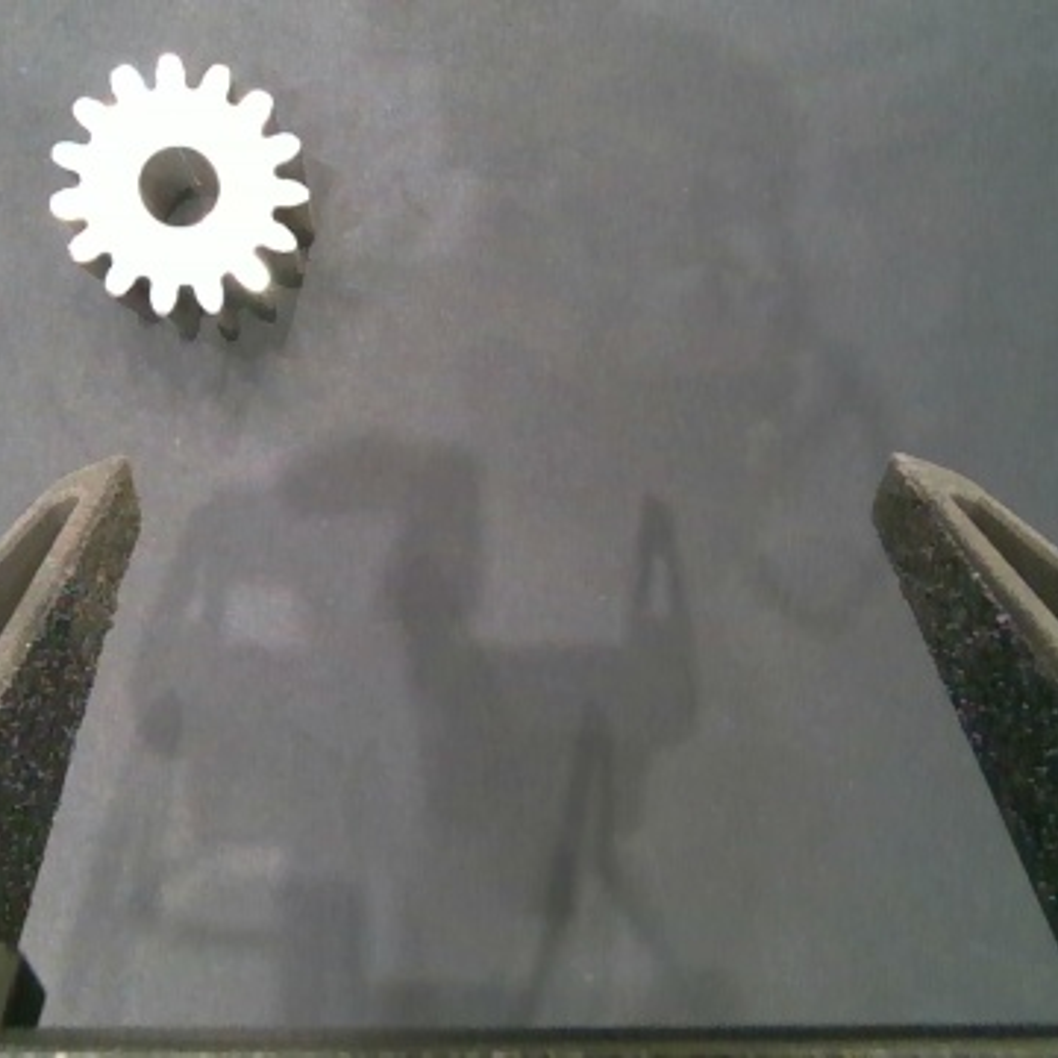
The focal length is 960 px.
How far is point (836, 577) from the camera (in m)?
0.236
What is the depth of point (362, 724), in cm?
22.8
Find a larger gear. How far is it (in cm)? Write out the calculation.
Pixel: (180, 151)
Endpoints: (86, 142), (299, 242)
Span in pixels = √((299 - 86)² + (242 - 142)²) = 235 px
Actual span ≈ 4.6 cm
Depth = focal length × actual span / span in pixels = 960 × 4.6 / 235 = 18.8 cm
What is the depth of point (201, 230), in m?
0.190
